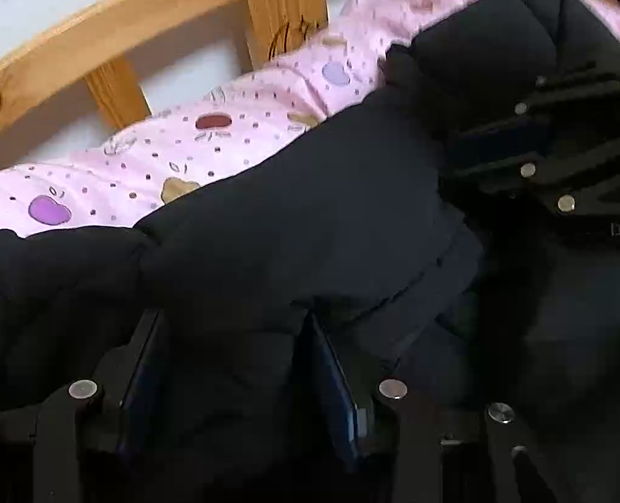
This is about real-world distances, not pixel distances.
From the point at (435, 226), how far is the point at (481, 423)?
Approximately 8.7 cm
Next, the distance between the point at (306, 267) and the point at (384, 348).
Approximately 3.9 cm
For this image, determine the depth of the point at (203, 370).
Approximately 10.8 cm
Less than 6 cm between the lens and the point at (384, 348)? Yes or no?
No
